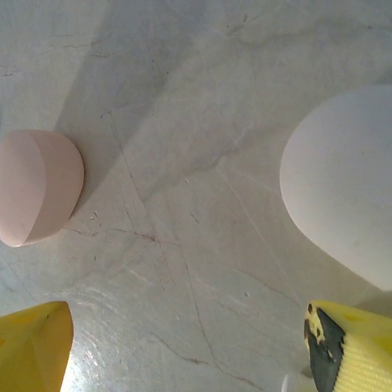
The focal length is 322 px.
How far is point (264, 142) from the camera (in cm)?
10.6
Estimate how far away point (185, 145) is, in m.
0.122
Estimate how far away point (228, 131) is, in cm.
11.2
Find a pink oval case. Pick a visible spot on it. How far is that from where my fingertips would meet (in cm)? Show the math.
Where the fingertips would meet: pixel (187, 318), depth: about 9.3 cm
Pink oval case: pixel (35, 196), depth: about 13.8 cm
Ahead = object depth - fingertip depth = 13.8 - 9.3 = 4.5 cm
Right of the fingertips: about -6.5 cm
Down from the fingertips: about -3.5 cm
Total distance = sqrt(ahead^2 + right^2 + down^2) = sqrt(4.5^2 + (-6.5)^2 + (-3.5)^2) = 8.6 cm
